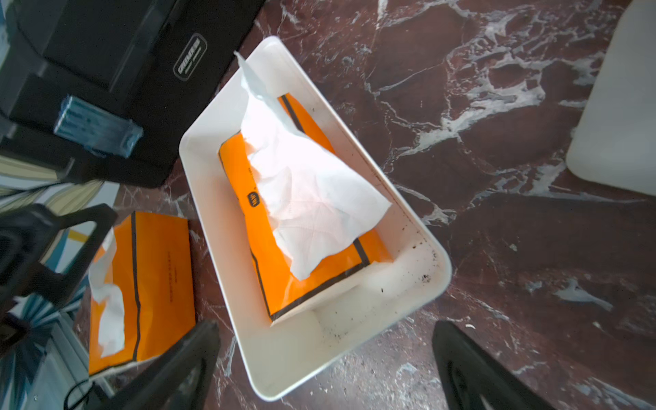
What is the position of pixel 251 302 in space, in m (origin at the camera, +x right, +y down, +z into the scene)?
(-0.050, 0.067, 0.165)

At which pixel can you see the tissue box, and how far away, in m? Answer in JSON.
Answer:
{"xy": [287, 287], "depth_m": 0.151}

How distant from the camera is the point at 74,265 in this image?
0.602 feet

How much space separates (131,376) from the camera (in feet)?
1.083

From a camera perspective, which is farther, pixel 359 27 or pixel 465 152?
pixel 359 27

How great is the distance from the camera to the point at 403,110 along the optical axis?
8.82 inches

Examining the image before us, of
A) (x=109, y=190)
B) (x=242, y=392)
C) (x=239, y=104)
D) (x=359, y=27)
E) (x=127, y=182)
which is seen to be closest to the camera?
(x=239, y=104)

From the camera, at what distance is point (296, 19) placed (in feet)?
1.039

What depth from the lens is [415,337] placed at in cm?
18.4

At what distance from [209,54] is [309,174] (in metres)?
0.307

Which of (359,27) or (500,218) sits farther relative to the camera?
(359,27)

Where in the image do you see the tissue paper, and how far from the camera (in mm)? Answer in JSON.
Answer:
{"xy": [312, 192], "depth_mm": 145}

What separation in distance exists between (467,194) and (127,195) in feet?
1.787

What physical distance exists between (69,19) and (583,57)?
0.457 meters

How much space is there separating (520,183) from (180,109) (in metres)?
0.413

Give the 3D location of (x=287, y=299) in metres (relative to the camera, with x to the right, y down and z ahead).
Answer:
(-0.023, 0.060, 0.151)

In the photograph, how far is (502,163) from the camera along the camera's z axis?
0.591ft

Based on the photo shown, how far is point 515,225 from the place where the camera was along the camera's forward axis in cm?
16.9

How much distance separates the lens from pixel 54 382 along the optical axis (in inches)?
16.22
